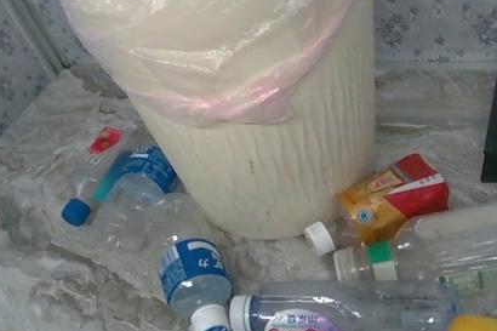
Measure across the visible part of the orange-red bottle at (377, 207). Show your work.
Physical span ≈ 13.2 cm
Endpoints: (309, 242), (441, 175)
Apparent span = √((441 - 309)² + (242 - 175)²) = 148 px
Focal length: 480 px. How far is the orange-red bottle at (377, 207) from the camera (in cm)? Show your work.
Distance = focal length × physical span / apparent span = 480 × 13.2 / 148 = 42.8 cm
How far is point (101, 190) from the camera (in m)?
0.596
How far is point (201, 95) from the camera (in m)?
0.346
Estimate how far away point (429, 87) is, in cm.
58.7
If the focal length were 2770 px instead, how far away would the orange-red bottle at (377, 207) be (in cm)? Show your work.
Distance = focal length × physical span / apparent span = 2770 × 13.2 / 148 = 247.1 cm
